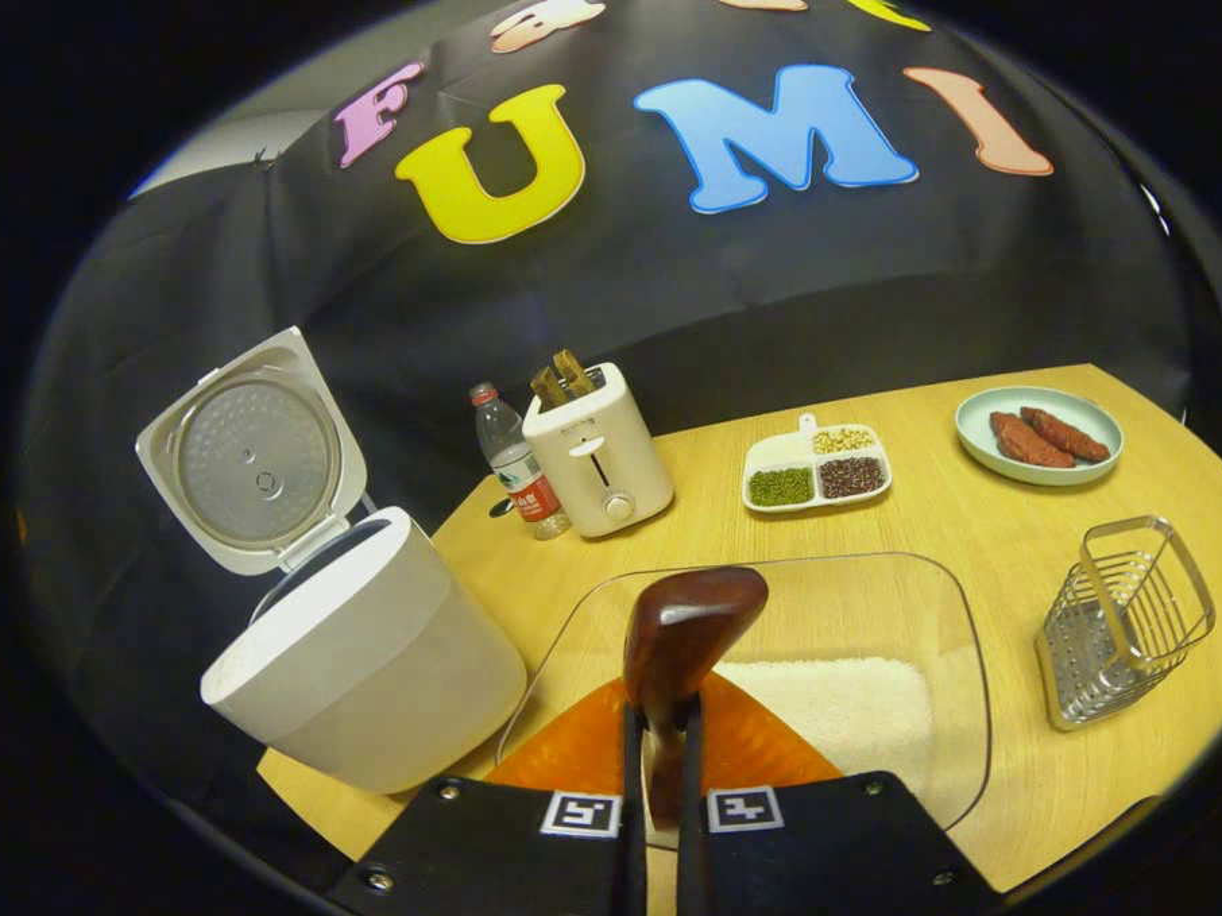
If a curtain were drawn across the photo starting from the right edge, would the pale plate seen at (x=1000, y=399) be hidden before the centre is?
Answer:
yes
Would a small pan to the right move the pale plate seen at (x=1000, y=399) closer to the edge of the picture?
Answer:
no
